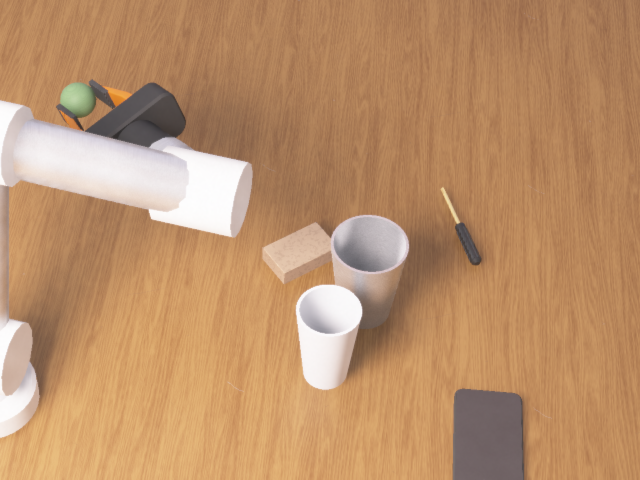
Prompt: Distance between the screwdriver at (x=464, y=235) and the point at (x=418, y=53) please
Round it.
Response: 1 foot

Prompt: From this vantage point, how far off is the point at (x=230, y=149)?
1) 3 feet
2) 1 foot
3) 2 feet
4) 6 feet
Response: 4)

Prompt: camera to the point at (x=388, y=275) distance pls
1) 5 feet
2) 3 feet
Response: 1)

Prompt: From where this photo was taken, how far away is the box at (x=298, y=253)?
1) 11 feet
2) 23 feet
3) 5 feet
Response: 3)

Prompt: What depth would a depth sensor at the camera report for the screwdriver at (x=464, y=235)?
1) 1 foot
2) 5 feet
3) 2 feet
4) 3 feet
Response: 2)

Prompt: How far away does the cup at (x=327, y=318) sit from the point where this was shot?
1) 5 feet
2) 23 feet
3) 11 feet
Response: 1)

